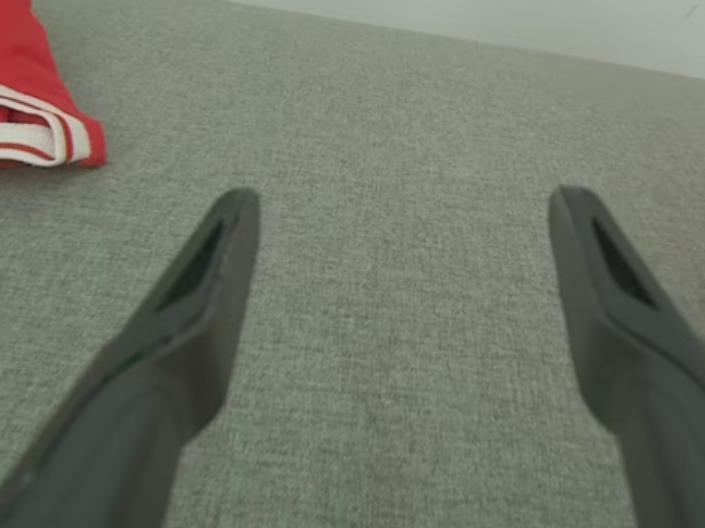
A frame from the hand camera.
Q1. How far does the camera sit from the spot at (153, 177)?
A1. 25.9 cm

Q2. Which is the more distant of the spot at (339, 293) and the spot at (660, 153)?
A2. The spot at (660, 153)

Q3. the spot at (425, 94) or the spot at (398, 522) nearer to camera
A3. The spot at (398, 522)

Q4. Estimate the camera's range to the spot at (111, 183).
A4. 25.4 cm

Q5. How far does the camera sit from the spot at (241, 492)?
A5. 18.5 cm

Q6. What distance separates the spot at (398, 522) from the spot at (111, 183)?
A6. 14.5 cm

